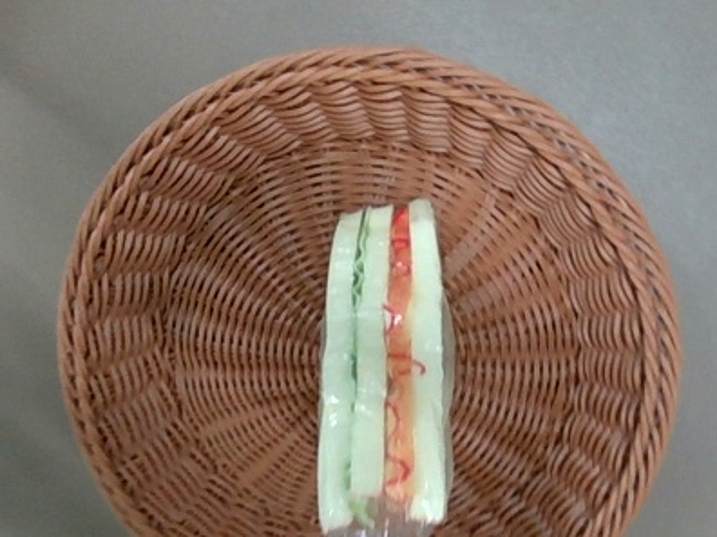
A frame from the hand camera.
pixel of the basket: (156, 342)
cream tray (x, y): Not in view
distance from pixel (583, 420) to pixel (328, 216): 16.3 cm
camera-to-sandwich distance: 28.0 cm
